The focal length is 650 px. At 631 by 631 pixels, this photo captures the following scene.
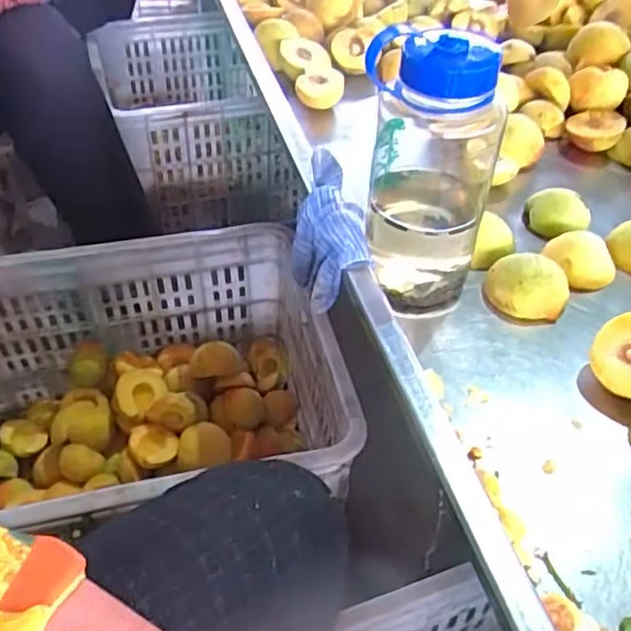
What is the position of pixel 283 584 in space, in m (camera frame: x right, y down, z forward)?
(-0.020, 0.170, 0.414)

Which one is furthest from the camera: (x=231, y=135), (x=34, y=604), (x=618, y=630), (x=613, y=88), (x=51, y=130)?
(x=231, y=135)

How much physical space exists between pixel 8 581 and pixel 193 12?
4.154 feet

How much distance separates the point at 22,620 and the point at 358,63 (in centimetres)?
73.9

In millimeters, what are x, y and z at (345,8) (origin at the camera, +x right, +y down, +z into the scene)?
(39, -397, 843)

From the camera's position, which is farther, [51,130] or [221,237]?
[51,130]

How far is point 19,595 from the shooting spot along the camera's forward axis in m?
0.239

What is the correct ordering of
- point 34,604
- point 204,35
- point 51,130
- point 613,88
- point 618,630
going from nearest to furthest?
point 34,604, point 618,630, point 613,88, point 51,130, point 204,35

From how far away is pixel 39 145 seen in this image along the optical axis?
3.288ft

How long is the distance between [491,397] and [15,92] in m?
0.795

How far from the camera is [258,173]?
1157 mm

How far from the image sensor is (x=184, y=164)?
43.60 inches

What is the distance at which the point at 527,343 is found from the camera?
519 mm

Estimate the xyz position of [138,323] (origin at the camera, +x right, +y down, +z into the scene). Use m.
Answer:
(-0.238, 0.010, 0.878)

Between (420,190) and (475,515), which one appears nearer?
(475,515)

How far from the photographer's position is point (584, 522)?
420mm

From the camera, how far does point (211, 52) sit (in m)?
1.300

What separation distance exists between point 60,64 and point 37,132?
139 mm

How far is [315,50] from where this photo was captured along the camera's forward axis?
0.794 m

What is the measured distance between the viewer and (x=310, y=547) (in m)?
0.431

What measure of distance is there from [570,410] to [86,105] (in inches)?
31.31

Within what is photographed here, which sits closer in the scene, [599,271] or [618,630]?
[618,630]

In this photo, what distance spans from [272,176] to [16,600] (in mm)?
994
